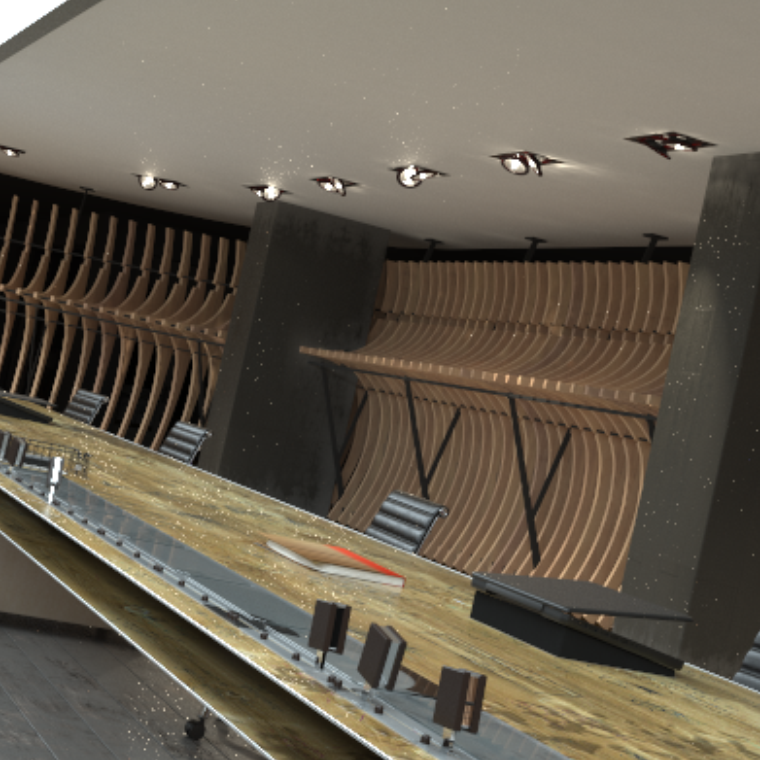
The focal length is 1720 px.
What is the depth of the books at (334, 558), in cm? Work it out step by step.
Edge pixels: (265, 544), (405, 578)
True size ≈ 30.6 cm
Apparent size = √((405 − 265)² + (578 − 544)²) = 144 px
Depth = focal length × true size ÷ apparent size = 1720 × 30.6 ÷ 144 = 365.5 cm
